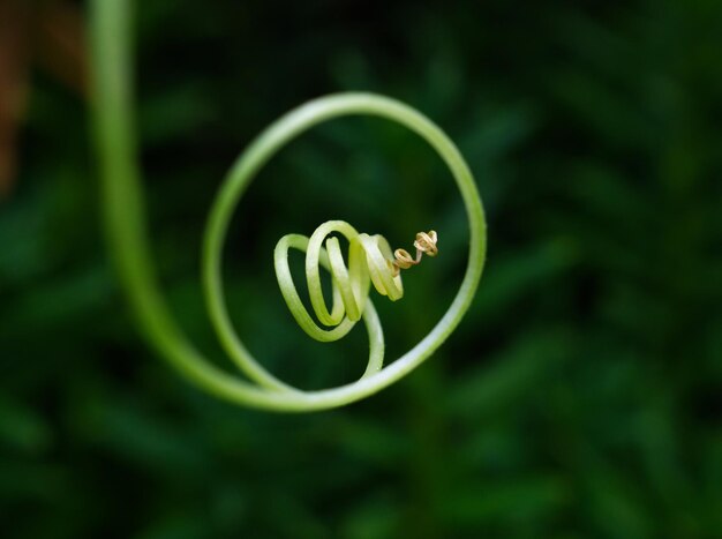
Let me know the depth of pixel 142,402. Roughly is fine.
21 centimetres
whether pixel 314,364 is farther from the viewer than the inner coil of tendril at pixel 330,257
yep
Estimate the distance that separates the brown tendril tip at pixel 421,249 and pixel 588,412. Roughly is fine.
6 centimetres
